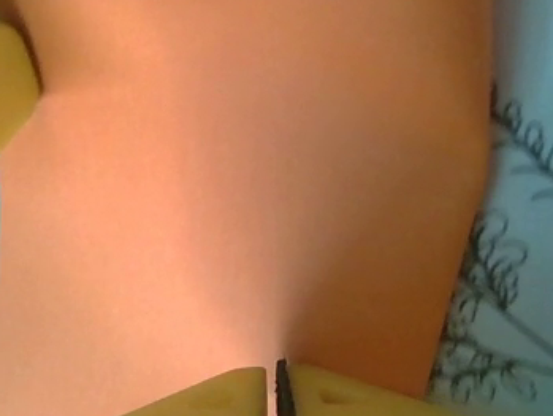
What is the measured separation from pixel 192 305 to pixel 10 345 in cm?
8.7

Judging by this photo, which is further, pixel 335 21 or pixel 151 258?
pixel 151 258

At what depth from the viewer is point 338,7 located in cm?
6.3

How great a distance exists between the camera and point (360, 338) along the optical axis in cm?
8.3

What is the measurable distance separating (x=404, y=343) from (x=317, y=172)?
0.03 metres

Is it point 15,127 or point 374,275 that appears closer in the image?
point 374,275

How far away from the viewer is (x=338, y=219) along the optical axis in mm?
76

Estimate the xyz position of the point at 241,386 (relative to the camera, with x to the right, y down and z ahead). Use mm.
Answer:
(-5, 23, 83)

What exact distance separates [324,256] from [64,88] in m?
0.05

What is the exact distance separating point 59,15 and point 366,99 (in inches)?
2.06

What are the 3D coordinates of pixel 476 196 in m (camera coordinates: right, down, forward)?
(0.021, -0.001, 0.065)

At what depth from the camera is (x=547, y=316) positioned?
0.07m

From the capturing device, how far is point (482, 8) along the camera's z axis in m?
0.06

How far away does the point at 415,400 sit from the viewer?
7.9 centimetres

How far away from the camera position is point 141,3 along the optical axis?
7.9 centimetres

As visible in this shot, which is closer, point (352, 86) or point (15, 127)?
point (352, 86)

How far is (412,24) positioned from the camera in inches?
2.33

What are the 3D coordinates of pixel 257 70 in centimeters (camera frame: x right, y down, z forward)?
(-0.2, -1.6, 7.3)

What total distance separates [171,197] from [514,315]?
0.05 meters

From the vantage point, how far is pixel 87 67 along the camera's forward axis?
0.307ft
